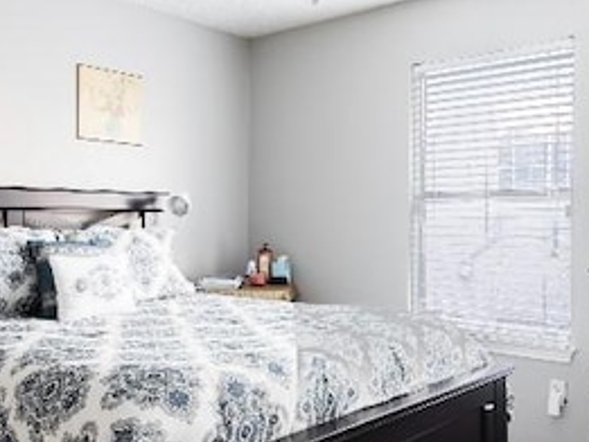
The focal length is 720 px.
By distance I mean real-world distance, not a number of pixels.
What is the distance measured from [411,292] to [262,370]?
2.35m

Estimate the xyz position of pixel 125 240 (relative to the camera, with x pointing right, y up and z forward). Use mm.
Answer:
(-791, -91, 3397)

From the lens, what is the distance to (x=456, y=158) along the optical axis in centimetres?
397

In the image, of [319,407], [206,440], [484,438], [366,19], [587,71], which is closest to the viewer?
[206,440]

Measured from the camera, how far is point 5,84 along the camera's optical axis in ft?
12.0

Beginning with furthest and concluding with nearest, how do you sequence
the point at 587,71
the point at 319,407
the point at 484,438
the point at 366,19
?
the point at 366,19, the point at 587,71, the point at 484,438, the point at 319,407

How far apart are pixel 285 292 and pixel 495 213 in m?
1.36

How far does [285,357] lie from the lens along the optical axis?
6.66ft

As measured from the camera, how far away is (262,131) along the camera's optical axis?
4.89m

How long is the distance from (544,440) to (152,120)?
9.28 ft

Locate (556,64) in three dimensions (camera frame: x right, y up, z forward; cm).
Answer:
(132, 78, 356)

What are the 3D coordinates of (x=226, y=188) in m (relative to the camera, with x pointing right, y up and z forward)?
(-0.45, 0.22, 4.82)

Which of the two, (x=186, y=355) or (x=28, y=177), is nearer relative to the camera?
(x=186, y=355)

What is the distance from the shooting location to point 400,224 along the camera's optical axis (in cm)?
415

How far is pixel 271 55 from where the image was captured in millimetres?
4830

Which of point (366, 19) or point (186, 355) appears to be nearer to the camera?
point (186, 355)

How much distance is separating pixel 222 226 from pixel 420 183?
4.60 ft

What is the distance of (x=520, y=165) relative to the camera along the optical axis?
371 centimetres

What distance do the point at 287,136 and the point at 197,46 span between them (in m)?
0.81

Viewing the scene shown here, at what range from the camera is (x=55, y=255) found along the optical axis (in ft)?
9.52

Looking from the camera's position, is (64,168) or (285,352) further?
(64,168)

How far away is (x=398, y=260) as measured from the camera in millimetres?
4161

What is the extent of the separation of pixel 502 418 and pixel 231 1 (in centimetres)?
273
